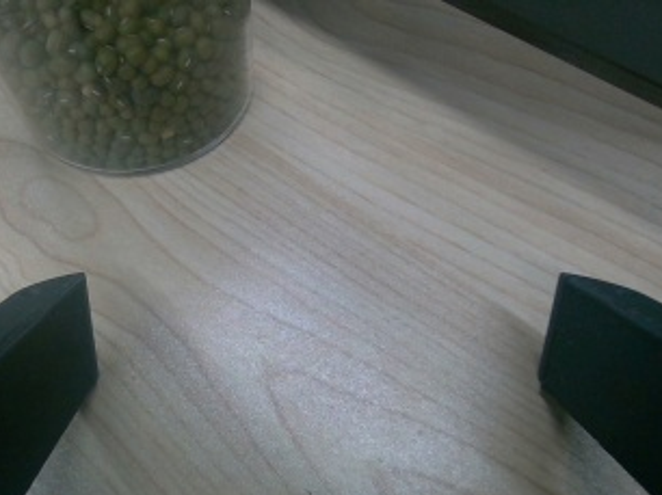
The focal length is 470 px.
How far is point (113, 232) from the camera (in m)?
0.11
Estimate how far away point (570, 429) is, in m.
0.09
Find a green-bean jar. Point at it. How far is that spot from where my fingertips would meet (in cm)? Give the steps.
Where the fingertips would meet: at (313, 286), depth ≈ 11.2 cm
Green-bean jar: at (126, 70), depth ≈ 9.0 cm
Forward = object depth − fingertip depth = 9.0 − 11.2 = -2.2 cm
Right of the fingertips ≈ -3.8 cm
Down from the fingertips ≈ -4.3 cm
Distance = √(forward² + right² + down²) = √((-2.2)² + (-3.8)² + (-4.3)²) = 6.1 cm
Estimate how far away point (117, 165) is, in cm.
11.0
